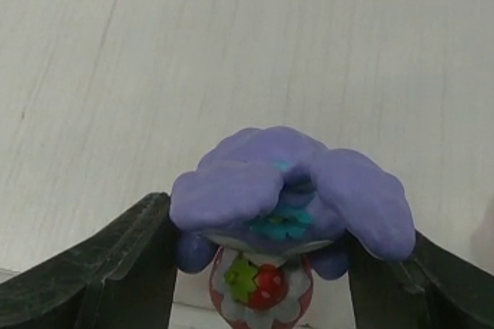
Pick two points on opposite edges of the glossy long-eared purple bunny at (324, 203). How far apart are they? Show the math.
Physical size ≈ 4.5 cm
Opposite edges: (172, 197), (408, 207)
Size in the image = √((408 - 172)² + (207 - 197)²) = 236 px
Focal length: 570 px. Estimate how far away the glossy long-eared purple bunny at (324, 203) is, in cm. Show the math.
Depth = focal length · physical size / size in the image = 570 · 4.5 / 236 = 10.9 cm
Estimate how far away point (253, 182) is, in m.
0.102
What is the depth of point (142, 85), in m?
0.194
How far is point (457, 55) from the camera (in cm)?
21.7
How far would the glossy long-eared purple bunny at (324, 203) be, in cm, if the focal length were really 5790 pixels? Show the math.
Depth = focal length · physical size / size in the image = 5790 · 4.5 / 236 = 110.4 cm
